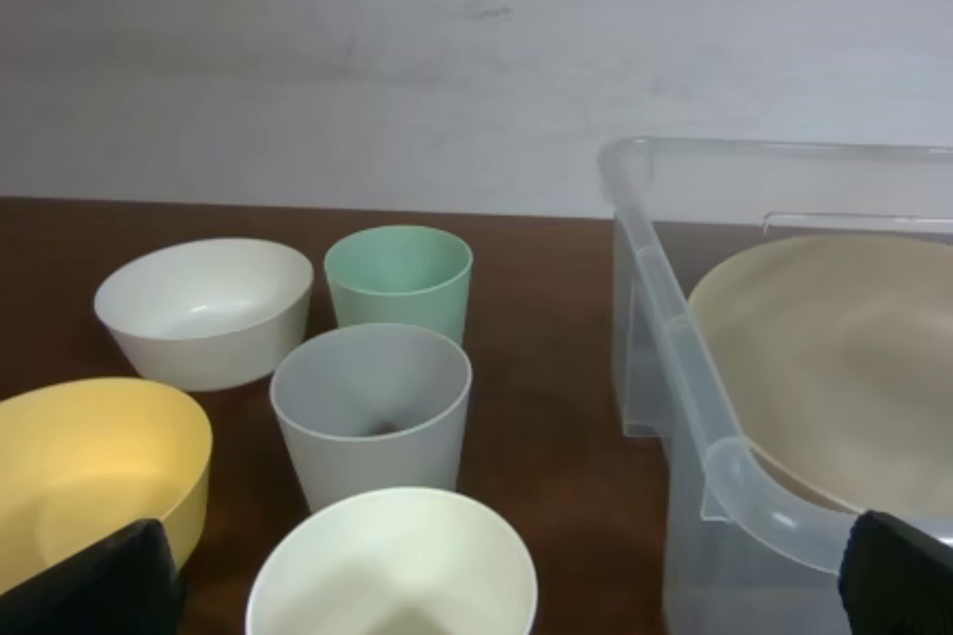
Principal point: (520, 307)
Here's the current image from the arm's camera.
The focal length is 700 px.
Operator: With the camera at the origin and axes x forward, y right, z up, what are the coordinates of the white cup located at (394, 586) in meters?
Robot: 0.232, -0.042, -0.093
